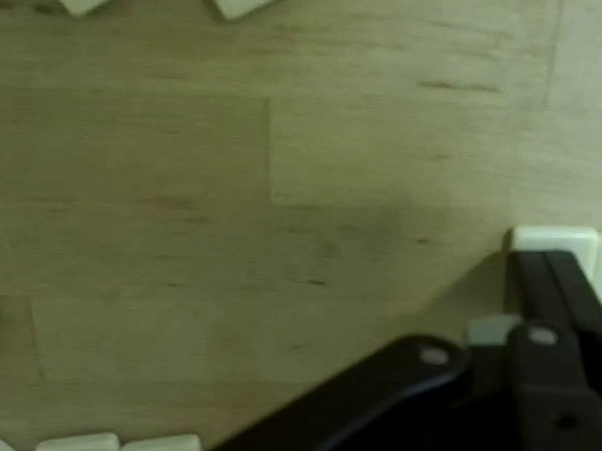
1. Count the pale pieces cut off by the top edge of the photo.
Two pale pieces.
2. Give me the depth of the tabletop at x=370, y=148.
about 158mm
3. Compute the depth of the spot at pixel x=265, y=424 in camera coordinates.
about 105mm
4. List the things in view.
A wooden surface, several cream-coloured pieces and a dark gripper are in view.
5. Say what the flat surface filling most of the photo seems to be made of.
It seems to be made of wood.
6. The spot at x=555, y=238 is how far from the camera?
about 164mm
